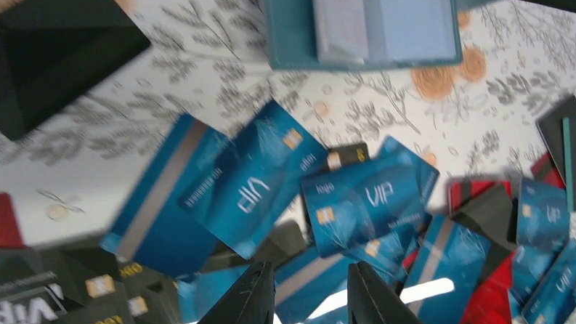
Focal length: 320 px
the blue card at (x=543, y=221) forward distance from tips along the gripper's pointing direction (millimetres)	144
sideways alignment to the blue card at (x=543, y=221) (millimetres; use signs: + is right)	+193
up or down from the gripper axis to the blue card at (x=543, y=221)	down
